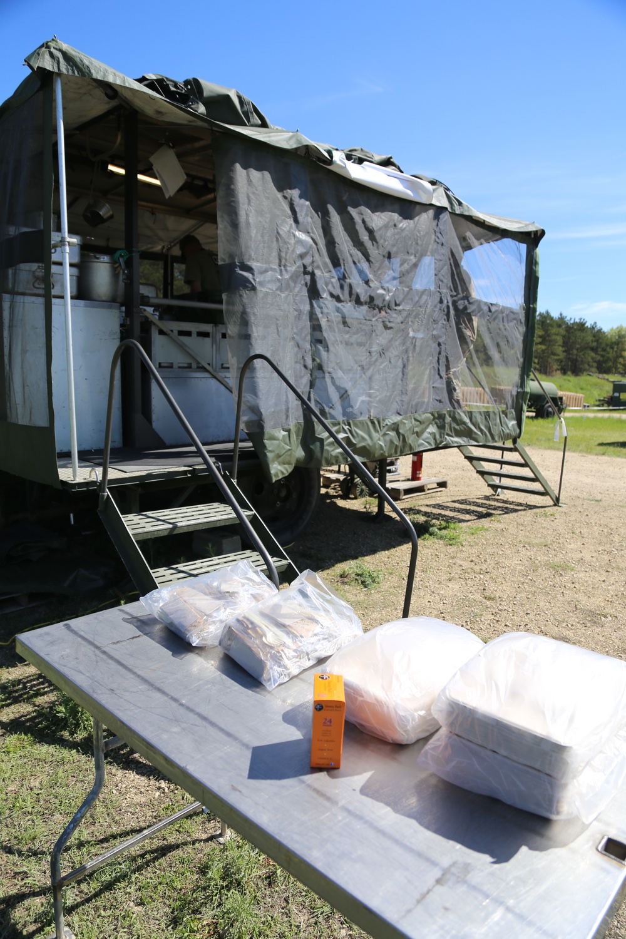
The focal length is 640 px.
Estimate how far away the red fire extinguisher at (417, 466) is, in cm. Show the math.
Opposite edges: (417, 453), (416, 480)
Real span ≈ 36.3 cm
Span in the image = sqrt((417 - 416)^2 + (480 - 453)^2) = 27 px
Depth = focal length * real span / span in the image = 640 * 36.3 / 27 = 860.4 cm
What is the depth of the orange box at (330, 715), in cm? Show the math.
Opposite edges: (330, 674), (326, 768)
Real span ≈ 20.0 cm
Span in the image = sqrt((330 - 326)^2 + (768 - 674)^2) = 94 px
Depth = focal length * real span / span in the image = 640 * 20.0 / 94 = 136.2 cm
